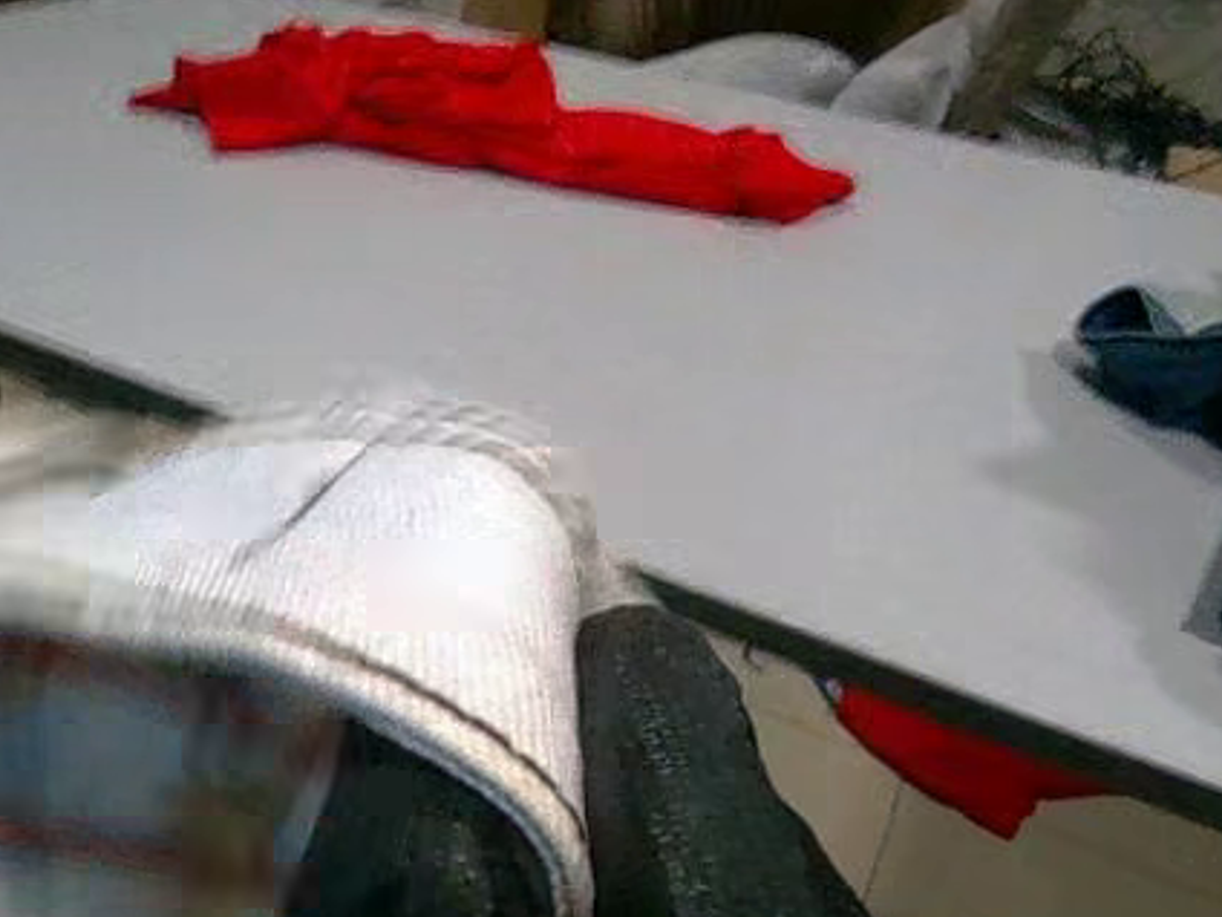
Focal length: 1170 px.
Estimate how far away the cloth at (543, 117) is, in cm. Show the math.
True size ~ 38.0 cm
Edges: (175, 70), (790, 150)
Apparent size = sqrt((790 - 175)**2 + (150 - 70)**2) = 620 px
Depth = focal length * true size / apparent size = 1170 * 38.0 / 620 = 71.7 cm
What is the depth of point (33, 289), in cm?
49.1
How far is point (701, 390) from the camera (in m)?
0.470
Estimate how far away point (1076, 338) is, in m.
0.552
